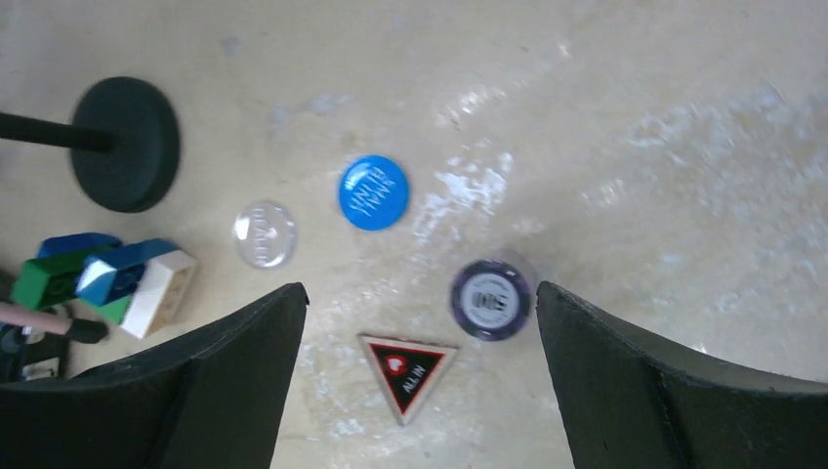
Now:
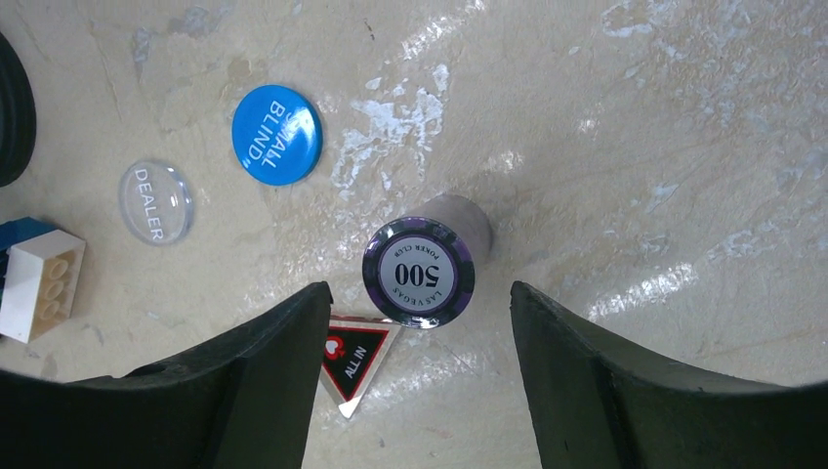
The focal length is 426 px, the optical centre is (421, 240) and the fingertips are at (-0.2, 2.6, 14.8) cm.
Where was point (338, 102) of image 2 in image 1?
[424, 172]
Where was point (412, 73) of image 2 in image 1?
[484, 157]
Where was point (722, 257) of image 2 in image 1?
[715, 313]
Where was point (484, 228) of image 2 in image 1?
[531, 276]
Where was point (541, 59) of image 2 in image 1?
[581, 155]
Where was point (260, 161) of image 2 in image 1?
[357, 211]
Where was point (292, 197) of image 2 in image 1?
[378, 241]
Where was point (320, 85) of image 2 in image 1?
[412, 159]
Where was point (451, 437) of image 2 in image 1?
[488, 451]
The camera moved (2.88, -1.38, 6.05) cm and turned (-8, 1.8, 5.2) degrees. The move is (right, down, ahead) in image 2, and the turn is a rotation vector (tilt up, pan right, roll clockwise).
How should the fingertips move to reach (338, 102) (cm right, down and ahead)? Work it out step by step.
Match in image 1: (424, 172)
Lens distortion: small
Corrected for the turn = (424, 172) rotated by (8, -1.8, -5.2) degrees = (401, 110)
Disparity in x = 401 - 338 = 63 px
Pixels from centre = 401 - 421 = -20 px
Depth = (focal length * move right - pixels from centre * move ahead) / disparity = (426 * 2.88 - (-20) * 6.05) / 63 = (1226.88 - (-121)) / 63 = 1347.88 / 63 = 21.4 cm
Right of the camera = (x - centre x) * depth / focal length = (338 - 421) * 21.4 / 426 = -4.2 cm
Down from the camera = (y - centre y) * depth / focal length = (102 - 240) * 21.4 / 426 = -6.9 cm
Offset = (right, down, depth) - fingertips = (-4.2, -6.9, 21.4) - (-0.2, 2.6, 14.8) = (-4.0, -9.5, 6.6) cm
Is that point where the fingertips would close? no
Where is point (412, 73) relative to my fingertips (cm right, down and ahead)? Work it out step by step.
Match in image 1: (484, 157)
Lens distortion: small
Corrected for the turn = (484, 157) rotated by (8, -1.8, -5.2) degrees = (462, 89)
Disparity in x = 462 - 412 = 50 px
Pixels from centre = 462 - 421 = 41 px
Depth = (focal length * move right - pixels from centre * move ahead) / disparity = (426 * 2.88 - 41 * 6.05) / 50 = (1226.88 - 248.05) / 50 = 978.83 / 50 = 19.6 cm
Right of the camera = (x - centre x) * depth / focal length = (412 - 421) * 19.6 / 426 = -0.4 cm
Down from the camera = (y - centre y) * depth / focal length = (73 - 240) * 19.6 / 426 = -7.7 cm
Offset = (right, down, depth) - fingertips = (-0.4, -7.7, 19.6) - (-0.2, 2.6, 14.8) = (-0.2, -10.3, 4.8) cm
Is that point where the fingertips would close? no
